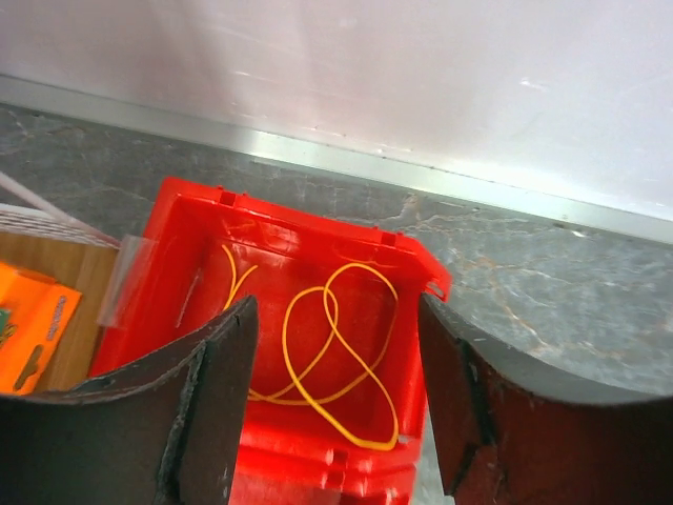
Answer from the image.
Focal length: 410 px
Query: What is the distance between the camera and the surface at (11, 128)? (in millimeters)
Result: roughly 290 mm
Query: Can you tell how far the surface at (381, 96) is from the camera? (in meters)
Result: roughly 0.265 m
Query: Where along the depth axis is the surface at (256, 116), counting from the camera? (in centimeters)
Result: roughly 31.1 cm
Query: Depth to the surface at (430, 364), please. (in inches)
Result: roughly 5.2 in
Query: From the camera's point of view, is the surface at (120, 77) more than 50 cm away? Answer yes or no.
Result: no
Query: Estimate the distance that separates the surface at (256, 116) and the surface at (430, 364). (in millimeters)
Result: roughly 246 mm
